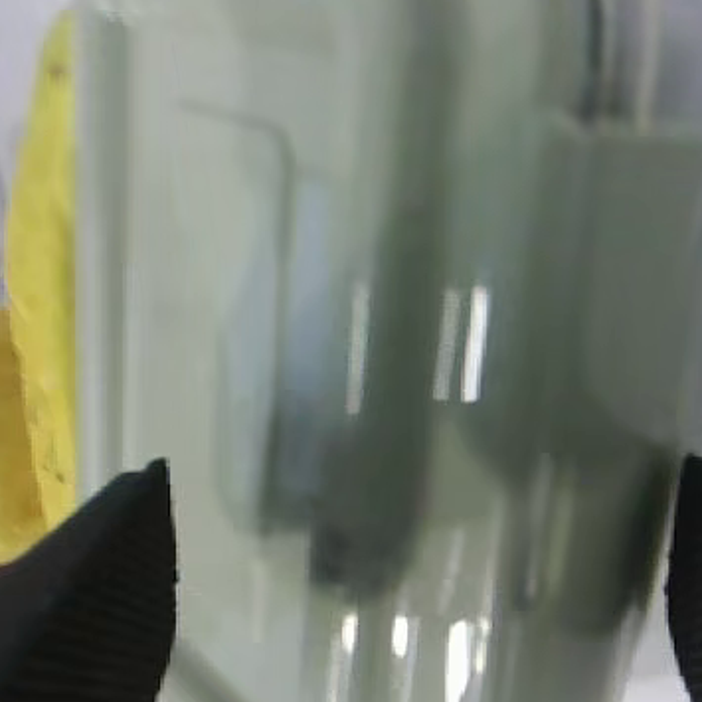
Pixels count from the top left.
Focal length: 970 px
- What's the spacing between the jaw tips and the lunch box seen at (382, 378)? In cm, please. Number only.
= 2.6
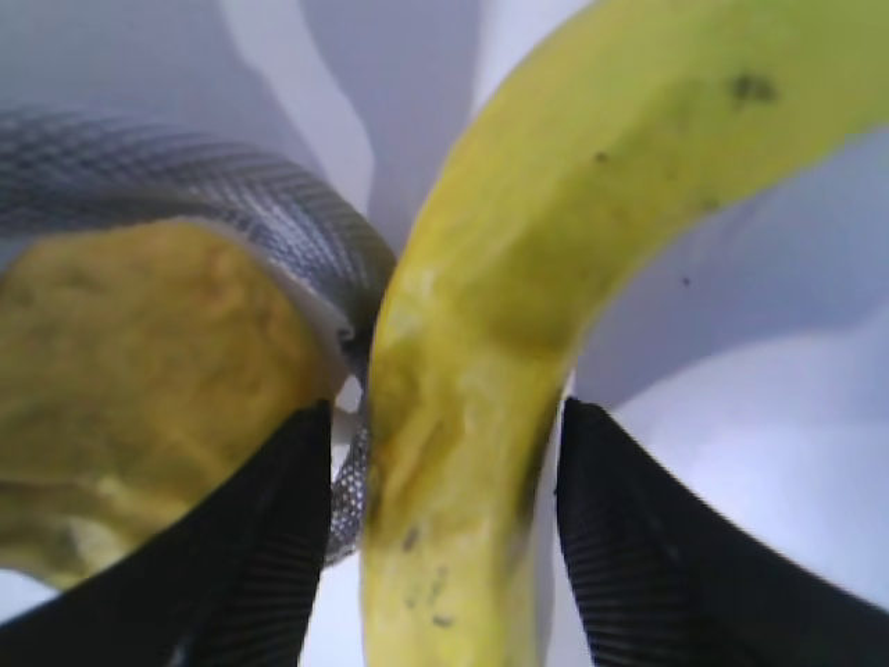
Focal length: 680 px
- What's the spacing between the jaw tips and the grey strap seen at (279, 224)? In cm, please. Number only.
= 5.3
